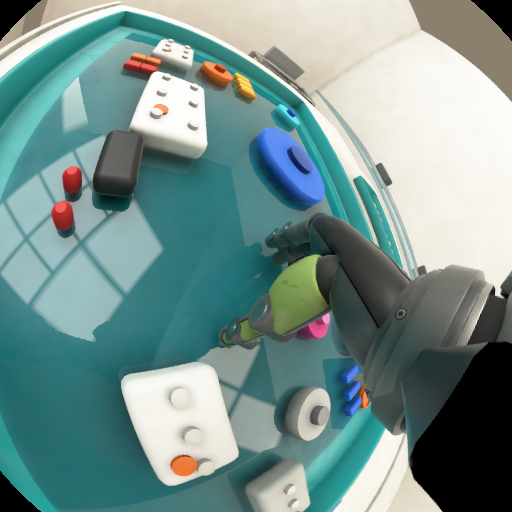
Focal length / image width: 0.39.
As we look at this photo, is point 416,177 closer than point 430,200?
No

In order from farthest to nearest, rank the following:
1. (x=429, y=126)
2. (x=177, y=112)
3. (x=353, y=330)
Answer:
(x=429, y=126) > (x=177, y=112) > (x=353, y=330)

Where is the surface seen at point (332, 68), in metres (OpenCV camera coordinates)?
(0.905, -2.218, 1.521)

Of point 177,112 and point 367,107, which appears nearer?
point 177,112

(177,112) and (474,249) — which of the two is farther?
(474,249)

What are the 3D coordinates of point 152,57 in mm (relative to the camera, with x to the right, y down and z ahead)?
(-166, -319, 178)

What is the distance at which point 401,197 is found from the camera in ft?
4.32

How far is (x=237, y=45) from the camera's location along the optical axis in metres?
1.20

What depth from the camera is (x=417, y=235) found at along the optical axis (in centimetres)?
122.6

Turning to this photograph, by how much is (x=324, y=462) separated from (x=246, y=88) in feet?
2.25

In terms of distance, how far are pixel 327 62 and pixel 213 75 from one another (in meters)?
2.40

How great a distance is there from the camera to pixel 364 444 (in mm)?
196

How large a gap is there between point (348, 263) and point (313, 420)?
0.583 feet

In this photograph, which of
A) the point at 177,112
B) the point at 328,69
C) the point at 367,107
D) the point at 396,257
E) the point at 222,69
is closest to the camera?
the point at 177,112

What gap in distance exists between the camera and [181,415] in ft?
0.27

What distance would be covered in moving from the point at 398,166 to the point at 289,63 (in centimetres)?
124.0

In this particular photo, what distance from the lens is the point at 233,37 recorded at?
1104 millimetres

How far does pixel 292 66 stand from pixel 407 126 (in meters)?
1.13

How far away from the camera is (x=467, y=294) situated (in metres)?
0.03

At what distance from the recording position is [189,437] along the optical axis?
7.3cm

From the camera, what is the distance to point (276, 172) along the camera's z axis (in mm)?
265

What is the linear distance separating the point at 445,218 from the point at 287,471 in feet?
5.79

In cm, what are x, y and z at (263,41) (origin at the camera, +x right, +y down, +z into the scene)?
(7.5, -214.2, 118.6)
